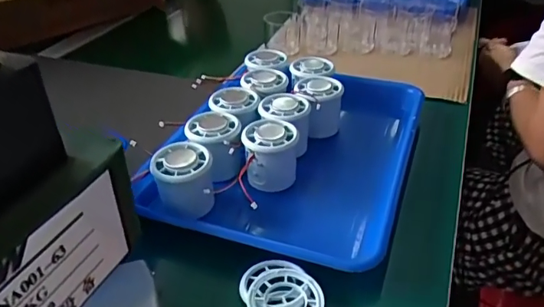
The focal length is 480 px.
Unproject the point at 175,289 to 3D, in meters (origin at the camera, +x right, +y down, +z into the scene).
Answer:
(-0.090, 0.128, 0.449)

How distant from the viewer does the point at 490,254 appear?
0.77 metres

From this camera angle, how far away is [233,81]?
59.3 cm

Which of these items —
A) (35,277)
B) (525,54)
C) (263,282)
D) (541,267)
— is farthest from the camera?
(541,267)

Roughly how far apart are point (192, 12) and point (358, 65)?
0.96 m

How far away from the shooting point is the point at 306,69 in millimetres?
590

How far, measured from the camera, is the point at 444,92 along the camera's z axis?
882 mm

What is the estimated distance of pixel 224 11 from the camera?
1.70 metres

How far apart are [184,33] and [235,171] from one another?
129.0cm

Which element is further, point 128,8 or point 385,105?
point 128,8

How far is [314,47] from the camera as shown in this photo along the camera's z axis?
77.9cm

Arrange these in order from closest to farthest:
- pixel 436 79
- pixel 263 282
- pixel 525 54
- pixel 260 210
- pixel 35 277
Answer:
pixel 35 277, pixel 263 282, pixel 260 210, pixel 525 54, pixel 436 79

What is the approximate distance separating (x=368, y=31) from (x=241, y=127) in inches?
16.23

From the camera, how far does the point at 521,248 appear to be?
72.9cm

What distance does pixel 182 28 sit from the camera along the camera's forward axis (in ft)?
5.37

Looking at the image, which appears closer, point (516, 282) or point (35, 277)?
point (35, 277)

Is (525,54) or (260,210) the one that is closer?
(260,210)

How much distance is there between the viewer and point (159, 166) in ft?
1.43

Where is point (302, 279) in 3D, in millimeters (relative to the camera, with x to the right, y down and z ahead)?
(24, 100, 379)

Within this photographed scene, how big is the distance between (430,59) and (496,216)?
270 millimetres

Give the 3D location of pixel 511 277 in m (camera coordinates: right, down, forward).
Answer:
(0.378, 0.196, 0.757)

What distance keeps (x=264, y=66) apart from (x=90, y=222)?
0.49 m

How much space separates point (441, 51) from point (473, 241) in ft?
1.03
